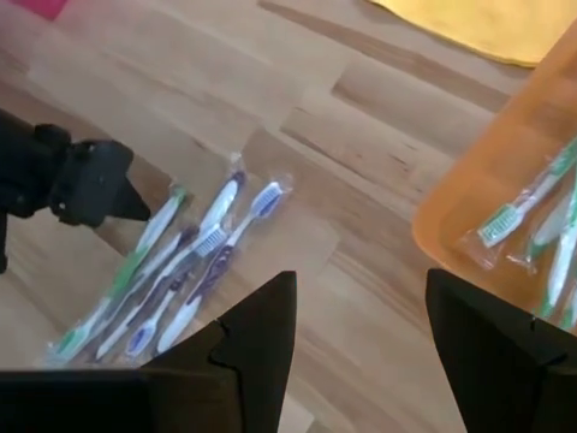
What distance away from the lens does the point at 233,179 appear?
34.6 centimetres

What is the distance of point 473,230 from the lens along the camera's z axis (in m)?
0.263

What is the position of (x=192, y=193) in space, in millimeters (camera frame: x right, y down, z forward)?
(-85, -21, 362)

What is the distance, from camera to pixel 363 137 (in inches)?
12.11

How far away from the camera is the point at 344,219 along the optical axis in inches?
12.00

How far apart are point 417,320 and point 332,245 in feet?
0.278

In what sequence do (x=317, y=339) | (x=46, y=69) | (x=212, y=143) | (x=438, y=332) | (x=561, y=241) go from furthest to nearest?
(x=46, y=69), (x=212, y=143), (x=317, y=339), (x=561, y=241), (x=438, y=332)

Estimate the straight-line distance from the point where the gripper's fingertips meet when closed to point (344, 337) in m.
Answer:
0.201

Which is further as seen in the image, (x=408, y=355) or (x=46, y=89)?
(x=46, y=89)

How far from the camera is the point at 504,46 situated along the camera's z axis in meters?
0.272

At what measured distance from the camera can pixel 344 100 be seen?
31.8 cm

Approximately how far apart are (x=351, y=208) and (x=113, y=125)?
260 mm

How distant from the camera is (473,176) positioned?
27.0cm

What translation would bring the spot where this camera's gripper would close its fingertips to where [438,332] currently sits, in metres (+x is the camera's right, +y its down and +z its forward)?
(0.015, 0.011, -0.014)

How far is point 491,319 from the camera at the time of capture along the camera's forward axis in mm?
70

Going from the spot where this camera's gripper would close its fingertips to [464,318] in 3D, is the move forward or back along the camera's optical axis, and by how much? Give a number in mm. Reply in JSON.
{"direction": "back", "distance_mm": 30}

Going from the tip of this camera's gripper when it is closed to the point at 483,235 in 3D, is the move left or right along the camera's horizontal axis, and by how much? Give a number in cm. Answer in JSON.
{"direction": "right", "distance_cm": 11.2}

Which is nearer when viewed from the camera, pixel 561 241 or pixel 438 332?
pixel 438 332

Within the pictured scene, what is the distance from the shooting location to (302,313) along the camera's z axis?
0.308 m

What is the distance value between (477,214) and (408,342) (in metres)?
0.105

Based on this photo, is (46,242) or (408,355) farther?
(46,242)

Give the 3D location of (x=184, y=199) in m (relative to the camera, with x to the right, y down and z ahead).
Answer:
(-0.093, -0.016, 0.364)

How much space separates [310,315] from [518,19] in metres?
0.273

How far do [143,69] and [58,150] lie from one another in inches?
6.72

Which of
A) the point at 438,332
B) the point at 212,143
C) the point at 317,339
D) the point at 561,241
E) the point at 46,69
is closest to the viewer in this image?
the point at 438,332

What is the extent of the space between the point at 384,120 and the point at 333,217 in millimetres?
86

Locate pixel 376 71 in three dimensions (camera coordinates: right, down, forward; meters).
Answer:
(0.072, -0.118, 0.310)
